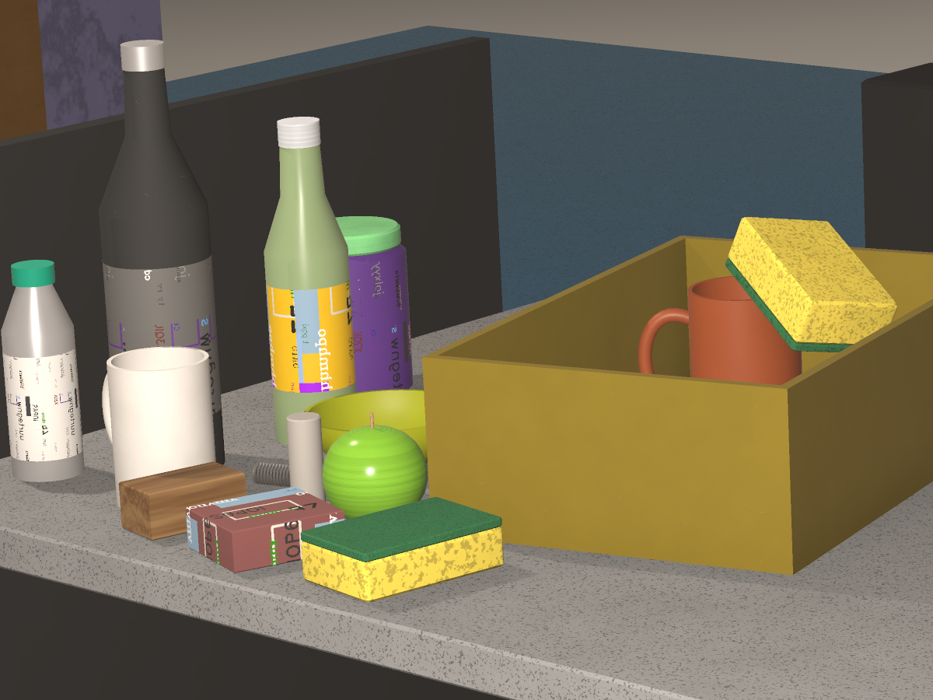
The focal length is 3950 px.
Question: How far into the scene is the mug near (158, 411), counting from the camera? No need to be exact. Spell it out.
Answer: Two hundred sixty-five centimetres

Question: I'd like the distance from the camera to the sponge near (402, 549). No need to be exact. Spell it out.
Answer: Two hundred forty-six centimetres

Question: From the camera, how far is the block near (171, 496)? No need to be exact. Spell it out.
Answer: Two hundred sixty-one centimetres

Question: Depth to the surface at (54, 316), please. No need to be exact. Spell it out.
Answer: Two hundred seventy-five centimetres

Question: does the surface at (15, 531) exceed 500 centimetres in distance from the camera
Answer: No

Question: Could you estimate how far the surface at (776, 450) is from the camera? No need to be exact. Spell it out.
Answer: Two hundred forty-five centimetres

Question: Taking depth into account, what's the distance between the block near (171, 496) and the surface at (776, 450)? No need to be exact. Spell it out.
Answer: Forty-two centimetres

Question: How far is the surface at (854, 249) from me, looking through this camera? No need to be exact. Spell it out.
Answer: Two hundred eighty-one centimetres

